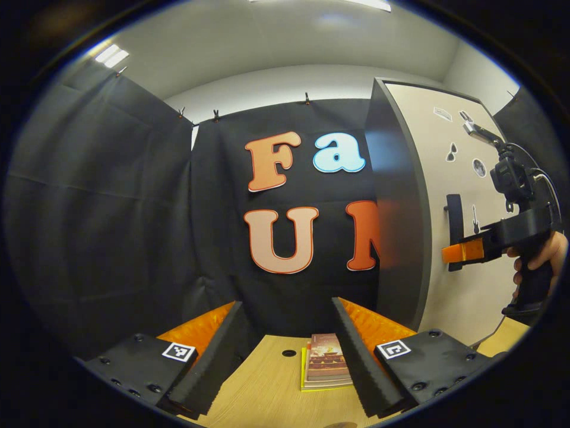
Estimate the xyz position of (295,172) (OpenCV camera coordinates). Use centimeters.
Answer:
(4.8, -20.5, 81.0)

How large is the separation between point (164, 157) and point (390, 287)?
102.1cm

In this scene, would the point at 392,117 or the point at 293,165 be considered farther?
the point at 293,165

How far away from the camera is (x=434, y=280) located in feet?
0.811

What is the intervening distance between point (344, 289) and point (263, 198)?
0.561 metres

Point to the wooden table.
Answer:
(268,386)

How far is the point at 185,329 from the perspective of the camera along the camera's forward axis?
8.6cm

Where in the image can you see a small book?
(326,368)

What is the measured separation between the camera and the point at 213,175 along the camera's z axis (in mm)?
864

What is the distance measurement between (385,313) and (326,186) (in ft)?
1.932

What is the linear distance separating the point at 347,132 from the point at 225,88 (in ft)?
4.675

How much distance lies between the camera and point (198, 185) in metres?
0.850

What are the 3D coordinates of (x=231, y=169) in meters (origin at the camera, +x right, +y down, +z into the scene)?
(-0.264, -0.246, 0.882)

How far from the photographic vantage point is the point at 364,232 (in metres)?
0.694

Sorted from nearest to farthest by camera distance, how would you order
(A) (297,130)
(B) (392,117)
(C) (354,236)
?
1. (B) (392,117)
2. (C) (354,236)
3. (A) (297,130)

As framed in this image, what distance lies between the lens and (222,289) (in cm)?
80.1

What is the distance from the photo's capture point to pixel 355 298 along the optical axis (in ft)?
2.224

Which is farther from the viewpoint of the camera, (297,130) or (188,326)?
(297,130)

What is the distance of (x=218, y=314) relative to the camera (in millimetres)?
115
